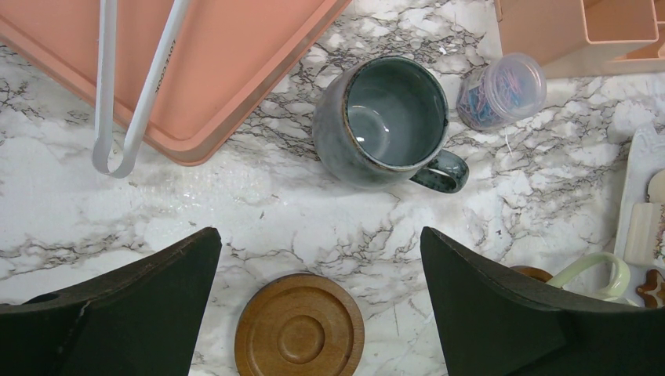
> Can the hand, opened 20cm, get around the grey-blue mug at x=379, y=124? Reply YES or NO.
YES
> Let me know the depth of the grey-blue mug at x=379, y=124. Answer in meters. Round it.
0.31m
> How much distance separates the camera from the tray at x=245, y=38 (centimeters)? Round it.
27cm
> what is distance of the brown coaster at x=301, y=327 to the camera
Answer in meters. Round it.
0.29m
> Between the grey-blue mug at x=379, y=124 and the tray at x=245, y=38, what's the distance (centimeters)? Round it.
13cm
